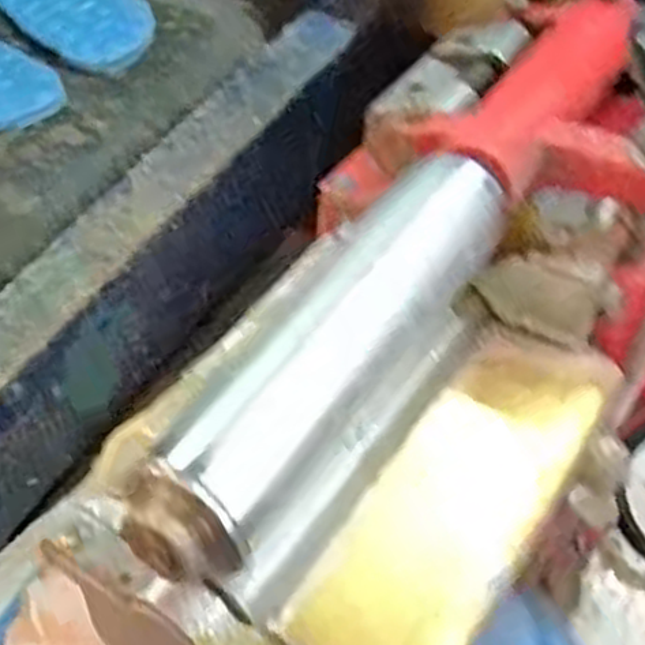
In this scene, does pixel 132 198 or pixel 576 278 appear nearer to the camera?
pixel 576 278

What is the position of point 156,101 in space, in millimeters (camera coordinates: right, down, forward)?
(-105, -140, 612)

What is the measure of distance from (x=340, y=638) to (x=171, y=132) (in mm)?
371

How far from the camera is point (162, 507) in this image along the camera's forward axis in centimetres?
25.3

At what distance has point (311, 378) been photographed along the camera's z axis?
28.2 centimetres

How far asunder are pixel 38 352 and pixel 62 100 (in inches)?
8.06

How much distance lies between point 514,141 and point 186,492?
185 millimetres

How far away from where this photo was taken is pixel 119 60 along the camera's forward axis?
0.63m

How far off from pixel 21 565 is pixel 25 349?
0.12 metres

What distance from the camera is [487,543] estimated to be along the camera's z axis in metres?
0.31

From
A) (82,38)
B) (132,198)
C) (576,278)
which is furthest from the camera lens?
(82,38)

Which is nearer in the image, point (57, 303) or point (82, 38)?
point (57, 303)

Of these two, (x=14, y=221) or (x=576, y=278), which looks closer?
(x=576, y=278)

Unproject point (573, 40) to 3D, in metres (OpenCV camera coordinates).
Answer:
(0.099, -0.113, 0.406)

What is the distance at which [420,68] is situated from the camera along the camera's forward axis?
0.44m

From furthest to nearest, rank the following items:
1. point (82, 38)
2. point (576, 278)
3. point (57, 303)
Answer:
point (82, 38), point (57, 303), point (576, 278)

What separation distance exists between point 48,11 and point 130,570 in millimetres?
508

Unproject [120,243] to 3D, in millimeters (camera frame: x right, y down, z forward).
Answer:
(-108, -42, 518)

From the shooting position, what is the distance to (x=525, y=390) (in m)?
0.35

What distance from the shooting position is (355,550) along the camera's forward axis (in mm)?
301

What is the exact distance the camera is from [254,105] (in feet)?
1.95

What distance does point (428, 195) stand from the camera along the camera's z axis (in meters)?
0.33

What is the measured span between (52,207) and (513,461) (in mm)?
321
